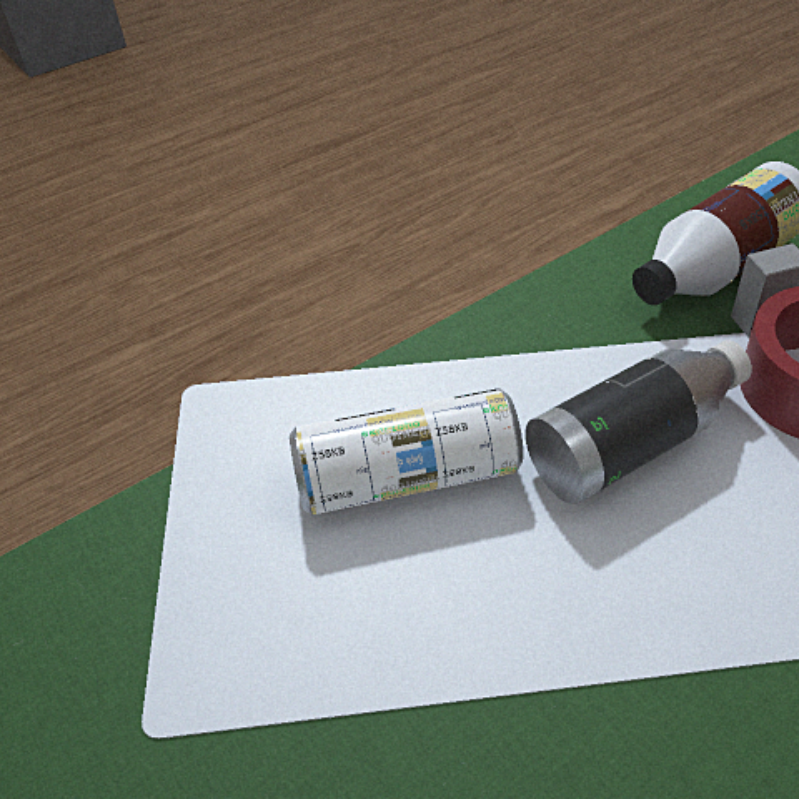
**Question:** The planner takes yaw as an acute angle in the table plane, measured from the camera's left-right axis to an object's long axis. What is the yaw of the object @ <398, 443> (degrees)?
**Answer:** 11 deg

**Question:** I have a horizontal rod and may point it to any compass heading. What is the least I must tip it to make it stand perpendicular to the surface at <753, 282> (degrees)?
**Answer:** 0 deg

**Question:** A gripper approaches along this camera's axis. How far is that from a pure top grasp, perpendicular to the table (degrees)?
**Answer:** 43 deg

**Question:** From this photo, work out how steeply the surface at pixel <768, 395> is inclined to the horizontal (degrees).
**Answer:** 90 deg

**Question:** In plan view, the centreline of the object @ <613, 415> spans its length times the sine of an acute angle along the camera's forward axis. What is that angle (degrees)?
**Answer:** 31 deg

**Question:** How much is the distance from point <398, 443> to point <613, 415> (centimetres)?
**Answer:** 13 cm

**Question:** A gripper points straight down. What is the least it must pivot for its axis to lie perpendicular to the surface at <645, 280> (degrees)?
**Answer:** 90 deg

